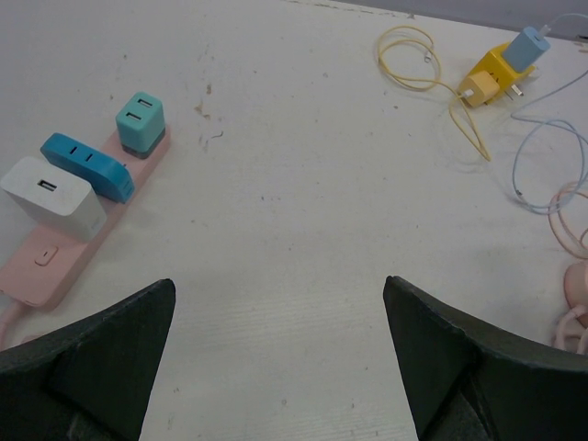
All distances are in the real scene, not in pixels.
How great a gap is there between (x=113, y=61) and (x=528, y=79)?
652mm

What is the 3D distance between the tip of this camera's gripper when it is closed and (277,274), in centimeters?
21.3

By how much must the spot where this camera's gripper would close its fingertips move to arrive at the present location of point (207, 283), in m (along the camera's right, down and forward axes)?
(-0.079, 0.032, 0.189)

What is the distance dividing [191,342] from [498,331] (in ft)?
0.910

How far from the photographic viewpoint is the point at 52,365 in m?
0.073

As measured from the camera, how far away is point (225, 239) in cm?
35.9

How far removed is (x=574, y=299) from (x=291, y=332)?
0.370 metres

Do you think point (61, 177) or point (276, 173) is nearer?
point (61, 177)

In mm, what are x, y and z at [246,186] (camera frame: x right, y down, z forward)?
(-58, -41, 389)

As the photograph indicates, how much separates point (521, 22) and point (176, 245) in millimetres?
778

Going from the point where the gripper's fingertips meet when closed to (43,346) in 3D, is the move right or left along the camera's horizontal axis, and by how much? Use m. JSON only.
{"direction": "left", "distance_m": 0.051}

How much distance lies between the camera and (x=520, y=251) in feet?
1.503

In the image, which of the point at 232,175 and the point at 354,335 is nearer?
the point at 354,335

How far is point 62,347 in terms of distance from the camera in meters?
0.081

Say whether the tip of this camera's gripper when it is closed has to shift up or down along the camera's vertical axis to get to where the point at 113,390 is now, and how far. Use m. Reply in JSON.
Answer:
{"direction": "down", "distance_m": 0.021}

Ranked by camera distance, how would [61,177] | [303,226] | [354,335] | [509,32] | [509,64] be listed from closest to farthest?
[61,177] → [354,335] → [303,226] → [509,64] → [509,32]

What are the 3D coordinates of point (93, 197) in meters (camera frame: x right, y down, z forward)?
(-0.156, -0.019, 0.269)

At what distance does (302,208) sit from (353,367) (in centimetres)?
17.2

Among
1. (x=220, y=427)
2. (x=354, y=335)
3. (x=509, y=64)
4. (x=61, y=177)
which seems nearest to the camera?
(x=61, y=177)

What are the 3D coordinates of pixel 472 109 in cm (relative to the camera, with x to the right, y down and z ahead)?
(26.5, -17.4, 54.4)

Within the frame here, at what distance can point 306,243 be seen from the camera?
38.1 centimetres

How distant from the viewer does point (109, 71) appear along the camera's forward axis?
0.400 m

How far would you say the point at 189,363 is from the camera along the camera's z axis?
30.7 cm

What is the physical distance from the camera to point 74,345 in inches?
3.23

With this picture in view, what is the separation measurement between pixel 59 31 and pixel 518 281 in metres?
0.617

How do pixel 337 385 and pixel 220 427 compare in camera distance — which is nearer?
pixel 220 427

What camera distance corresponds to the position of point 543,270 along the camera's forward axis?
456mm
